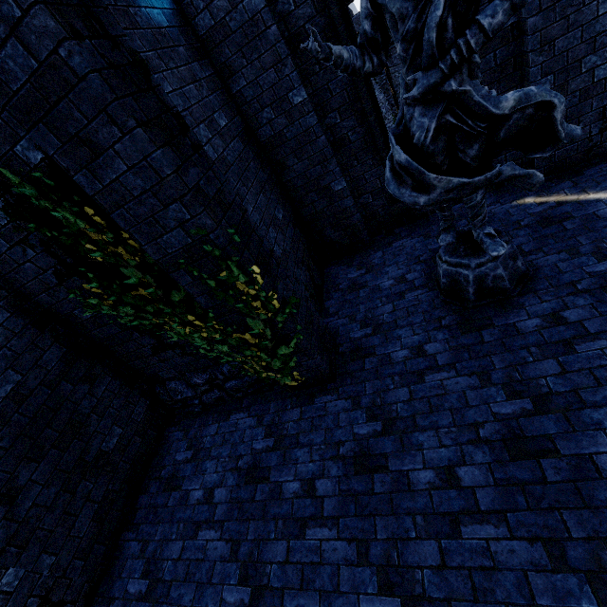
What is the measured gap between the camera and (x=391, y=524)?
9.32 ft

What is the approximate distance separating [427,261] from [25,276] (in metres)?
5.68

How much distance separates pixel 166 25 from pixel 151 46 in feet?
2.46

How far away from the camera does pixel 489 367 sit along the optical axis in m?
3.39

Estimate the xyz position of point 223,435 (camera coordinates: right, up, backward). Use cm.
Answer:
(-122, -201, -461)

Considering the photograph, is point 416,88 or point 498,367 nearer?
point 416,88

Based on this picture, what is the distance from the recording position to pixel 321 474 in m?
3.48

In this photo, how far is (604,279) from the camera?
3.44 meters

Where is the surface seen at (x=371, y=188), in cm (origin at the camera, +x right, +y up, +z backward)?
(126, 215, -565)

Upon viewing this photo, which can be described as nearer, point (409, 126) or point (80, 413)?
point (409, 126)

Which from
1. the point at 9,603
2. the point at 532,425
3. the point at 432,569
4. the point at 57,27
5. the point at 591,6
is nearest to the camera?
the point at 57,27

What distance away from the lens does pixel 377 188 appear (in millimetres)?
5645

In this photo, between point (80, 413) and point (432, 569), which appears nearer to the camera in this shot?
point (432, 569)

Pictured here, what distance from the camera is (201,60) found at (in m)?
4.23

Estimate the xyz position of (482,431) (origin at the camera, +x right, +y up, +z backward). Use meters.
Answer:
(1.77, -1.26, -3.00)

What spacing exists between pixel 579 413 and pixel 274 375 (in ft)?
10.5

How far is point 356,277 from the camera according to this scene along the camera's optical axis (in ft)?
18.7

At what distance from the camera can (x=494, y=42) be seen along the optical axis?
4156mm

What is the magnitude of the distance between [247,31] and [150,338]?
4.42 metres

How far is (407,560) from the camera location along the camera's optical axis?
103 inches

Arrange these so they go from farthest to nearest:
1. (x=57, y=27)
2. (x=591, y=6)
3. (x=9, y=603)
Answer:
(x=591, y=6) → (x=9, y=603) → (x=57, y=27)

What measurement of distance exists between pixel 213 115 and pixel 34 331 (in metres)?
3.78

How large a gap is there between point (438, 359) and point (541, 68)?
4163mm
